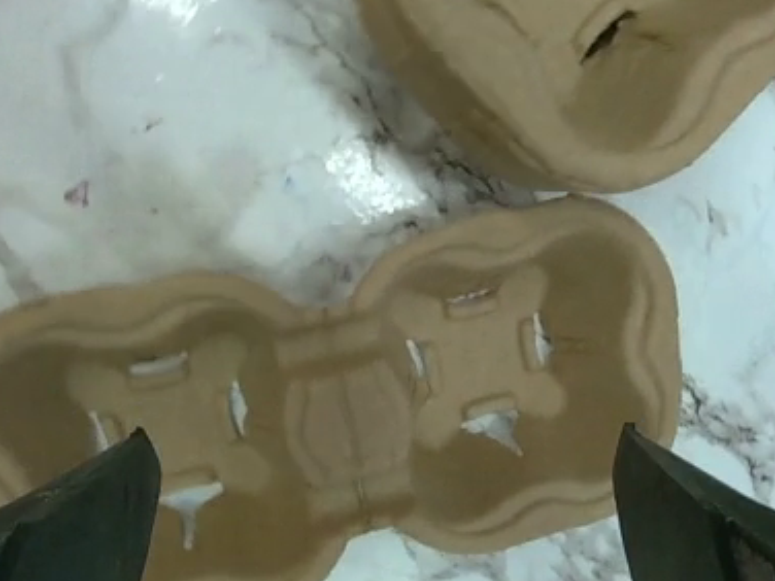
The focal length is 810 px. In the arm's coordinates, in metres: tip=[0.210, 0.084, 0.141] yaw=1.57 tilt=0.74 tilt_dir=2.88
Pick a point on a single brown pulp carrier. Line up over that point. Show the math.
Single brown pulp carrier: at (326, 404)
Going straight down, the gripper lands at: (325, 365)
Offset right in the picture ≈ 0.000 m
Offset up in the picture ≈ -0.011 m
Picture right, in the arm's axes = (cos(yaw), sin(yaw)) = (cos(1.57), sin(1.57)) = (0.001, 1.000)
Picture up, in the arm's axes = (-sin(yaw), cos(yaw)) = (-1.000, 0.001)
Move = offset right · picture right + offset up · picture up = 0.000 · (0.001, 1.000) + (-0.011) · (-1.000, 0.001) = (0.011, 0.000) m
New position = tip + move = (0.210, 0.084) + (0.011, 0.000) = (0.221, 0.084) m
Distance to move = √(0.011² + 0.000²) = 0.011 m
Lined up already (within 0.02 m)? 0.011 < 0.02, so yes
